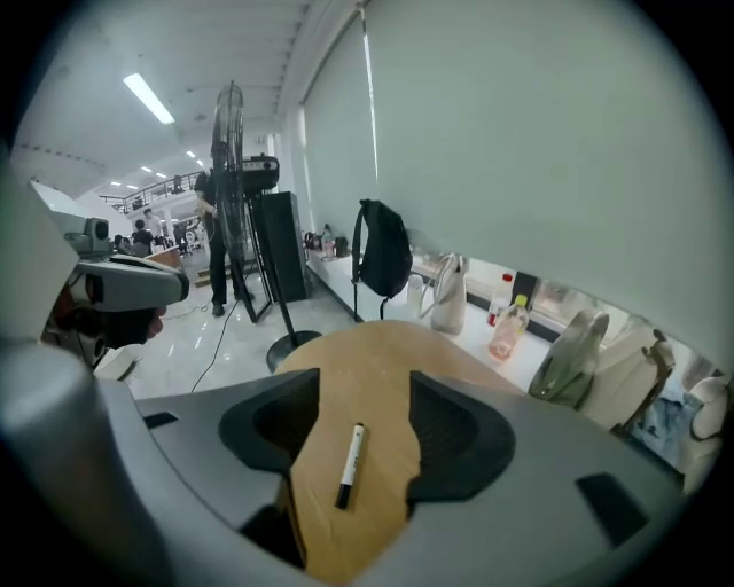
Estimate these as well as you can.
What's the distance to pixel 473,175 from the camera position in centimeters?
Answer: About 50.1 cm
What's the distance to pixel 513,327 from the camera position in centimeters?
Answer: About 41.4 cm
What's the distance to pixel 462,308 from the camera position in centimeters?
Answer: About 54.1 cm
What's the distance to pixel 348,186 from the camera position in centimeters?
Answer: About 129.8 cm
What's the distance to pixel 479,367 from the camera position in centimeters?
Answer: About 36.2 cm
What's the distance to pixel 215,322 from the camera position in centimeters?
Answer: About 139.2 cm
